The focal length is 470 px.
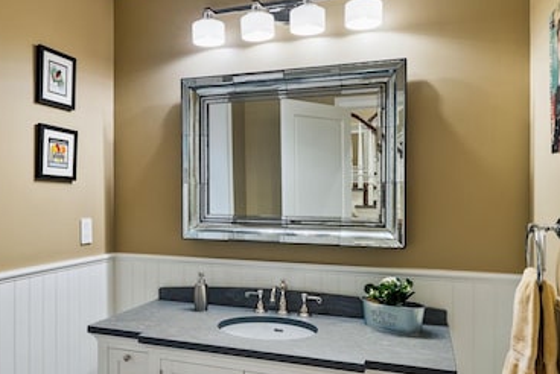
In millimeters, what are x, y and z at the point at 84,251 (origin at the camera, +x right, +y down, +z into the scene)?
(-955, 316, 2200)

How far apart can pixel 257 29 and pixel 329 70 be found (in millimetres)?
370

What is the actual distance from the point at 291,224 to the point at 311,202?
135 millimetres

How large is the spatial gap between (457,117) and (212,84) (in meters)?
1.10

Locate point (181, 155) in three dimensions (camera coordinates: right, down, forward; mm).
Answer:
(-494, -153, 2313)

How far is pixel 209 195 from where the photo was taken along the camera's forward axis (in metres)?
2.29

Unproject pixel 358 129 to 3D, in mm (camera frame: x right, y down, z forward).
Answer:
(334, -244, 2084)

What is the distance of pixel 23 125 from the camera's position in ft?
6.08

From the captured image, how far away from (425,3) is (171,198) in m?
1.44

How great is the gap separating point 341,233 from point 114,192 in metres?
1.21

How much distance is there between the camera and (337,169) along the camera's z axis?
6.94 feet

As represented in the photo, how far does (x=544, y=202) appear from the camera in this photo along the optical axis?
1.68 m

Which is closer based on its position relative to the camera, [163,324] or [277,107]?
[163,324]

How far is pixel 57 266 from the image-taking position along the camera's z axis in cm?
200

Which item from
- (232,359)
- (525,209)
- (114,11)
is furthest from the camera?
(114,11)

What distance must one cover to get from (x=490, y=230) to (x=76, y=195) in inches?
71.3

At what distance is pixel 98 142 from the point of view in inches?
90.7

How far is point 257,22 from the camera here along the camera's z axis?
2.13m

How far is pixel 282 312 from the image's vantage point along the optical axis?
2071 millimetres

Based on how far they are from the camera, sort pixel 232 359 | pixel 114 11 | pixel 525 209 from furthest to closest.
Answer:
pixel 114 11, pixel 525 209, pixel 232 359

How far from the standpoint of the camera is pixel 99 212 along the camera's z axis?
91.1 inches

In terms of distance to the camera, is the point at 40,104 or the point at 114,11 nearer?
the point at 40,104

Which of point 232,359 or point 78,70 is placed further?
point 78,70
